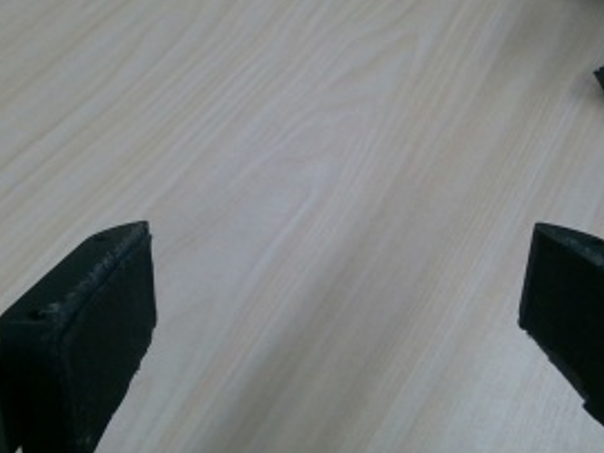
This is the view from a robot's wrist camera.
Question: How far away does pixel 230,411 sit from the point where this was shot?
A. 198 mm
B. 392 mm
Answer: A

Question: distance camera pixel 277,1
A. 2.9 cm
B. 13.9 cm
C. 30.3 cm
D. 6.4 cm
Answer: C

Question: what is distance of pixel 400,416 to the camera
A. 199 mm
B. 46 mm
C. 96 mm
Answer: A

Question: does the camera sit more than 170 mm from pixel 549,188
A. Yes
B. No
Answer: A

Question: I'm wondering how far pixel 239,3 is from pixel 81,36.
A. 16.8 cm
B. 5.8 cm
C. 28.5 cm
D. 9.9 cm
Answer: D

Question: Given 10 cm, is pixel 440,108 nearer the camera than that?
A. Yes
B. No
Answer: B

